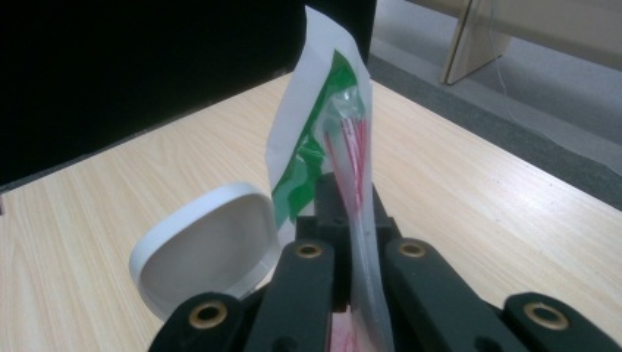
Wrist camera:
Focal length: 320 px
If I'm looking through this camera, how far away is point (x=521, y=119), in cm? 147.2 centimetres
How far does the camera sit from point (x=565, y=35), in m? 1.222 metres
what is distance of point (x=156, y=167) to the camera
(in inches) 16.0 inches
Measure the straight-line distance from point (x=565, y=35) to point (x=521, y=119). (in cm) 37.5 centimetres
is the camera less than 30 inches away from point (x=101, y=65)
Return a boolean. True
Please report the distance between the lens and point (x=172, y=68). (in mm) 642 millimetres
